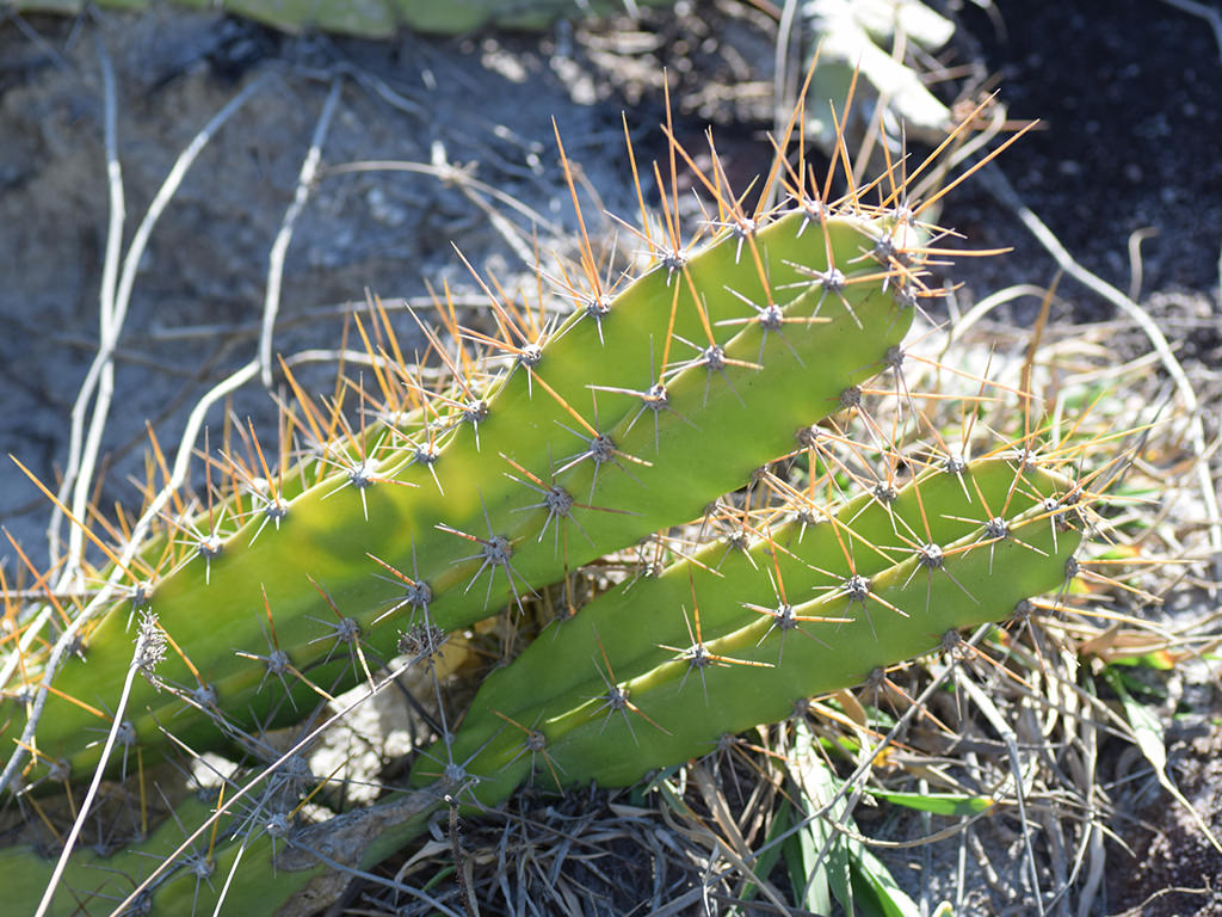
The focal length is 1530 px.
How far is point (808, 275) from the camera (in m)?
0.507
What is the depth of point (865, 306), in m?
0.498
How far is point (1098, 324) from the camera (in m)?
0.806
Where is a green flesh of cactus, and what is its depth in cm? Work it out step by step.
Position in the image: (497, 493)
Edge pixels: (44, 744), (887, 272)
Apparent size = sqrt((887 - 44)^2 + (744 - 272)^2) = 966 px
Actual size: about 34.0 cm
Depth = focal length * actual size / apparent size = 1530 * 34.0 / 966 = 53.9 cm
